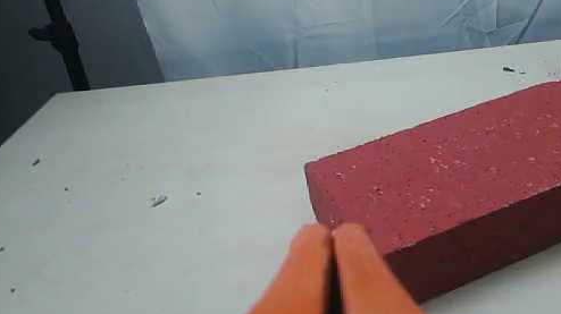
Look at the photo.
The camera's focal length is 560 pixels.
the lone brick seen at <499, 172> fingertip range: 27.5 cm.
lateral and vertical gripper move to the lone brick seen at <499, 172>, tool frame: Right 11.2 cm, down 9.1 cm.
